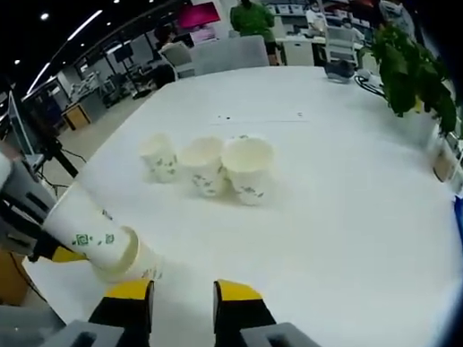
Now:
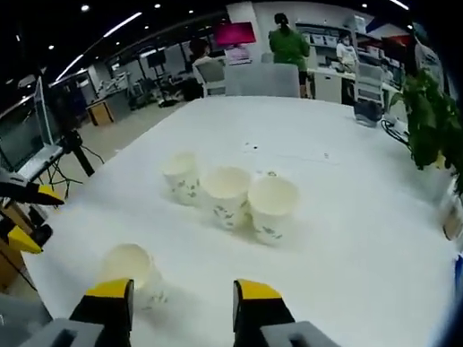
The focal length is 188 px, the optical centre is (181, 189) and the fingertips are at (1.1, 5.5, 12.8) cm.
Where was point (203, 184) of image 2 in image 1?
[180, 159]
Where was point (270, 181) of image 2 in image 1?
[243, 143]
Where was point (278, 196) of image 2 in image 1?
[251, 155]
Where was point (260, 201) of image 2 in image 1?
[233, 161]
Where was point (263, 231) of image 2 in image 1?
[243, 192]
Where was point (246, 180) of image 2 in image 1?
[219, 146]
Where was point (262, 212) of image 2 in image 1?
[238, 171]
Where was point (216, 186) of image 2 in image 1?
[190, 157]
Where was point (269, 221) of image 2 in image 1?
[247, 180]
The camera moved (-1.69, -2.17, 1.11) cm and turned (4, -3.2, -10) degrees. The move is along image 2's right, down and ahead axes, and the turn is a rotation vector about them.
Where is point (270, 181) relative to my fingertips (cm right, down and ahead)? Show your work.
In image 1: (243, 143)
Lens distortion: too large to triangulate
Depth by eye ≈ 25.0 cm
Right of the camera ≈ 12.8 cm
Down from the camera ≈ -1.1 cm
Offset = (right, down, depth) − fingertips = (12.8, -1.1, 25.0) − (1.1, 5.5, 12.8) = (11.7, -6.6, 12.2) cm
Between the fingers? no
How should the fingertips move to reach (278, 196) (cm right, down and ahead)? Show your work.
In image 1: (251, 155)
Lens distortion: too large to triangulate
Depth by eye ≈ 22.6 cm
Right of the camera ≈ 12.7 cm
Down from the camera ≈ 1.0 cm
Offset = (right, down, depth) − fingertips = (12.7, 1.0, 22.6) − (1.1, 5.5, 12.8) = (11.6, -4.5, 9.8) cm
Between the fingers? no
